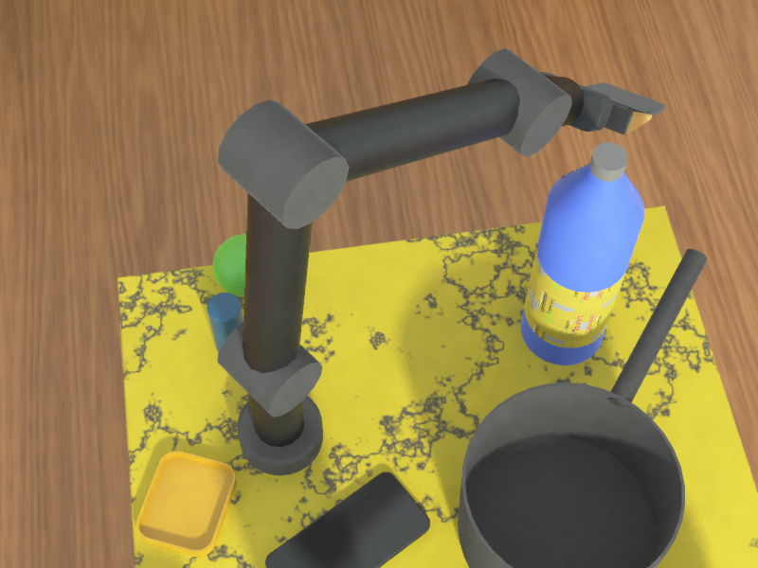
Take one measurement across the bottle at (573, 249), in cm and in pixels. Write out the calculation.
Actual size ≈ 8.5 cm
Opposite edges: (539, 238), (627, 268)
Size in the image = √((627 − 539)² + (268 − 238)²) = 93 px
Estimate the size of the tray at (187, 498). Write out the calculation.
Actual size ≈ 9.8 cm
Opposite edges: (170, 549), (202, 457)
Size in the image = √((202 − 170)² + (549 − 457)²) = 97 px
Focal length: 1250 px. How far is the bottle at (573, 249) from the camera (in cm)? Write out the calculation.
Depth = focal length × actual size / size in the image = 1250 × 8.5 / 93 = 114.2 cm
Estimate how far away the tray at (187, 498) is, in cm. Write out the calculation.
Depth = focal length × actual size / size in the image = 1250 × 9.8 / 97 = 126.3 cm
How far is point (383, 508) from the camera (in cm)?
122.0
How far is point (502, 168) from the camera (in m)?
2.310
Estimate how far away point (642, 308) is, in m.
1.343
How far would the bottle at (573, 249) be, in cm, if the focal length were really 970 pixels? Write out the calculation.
Depth = focal length × actual size / size in the image = 970 × 8.5 / 93 = 88.7 cm
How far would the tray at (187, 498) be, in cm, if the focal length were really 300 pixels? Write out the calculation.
Depth = focal length × actual size / size in the image = 300 × 9.8 / 97 = 30.3 cm
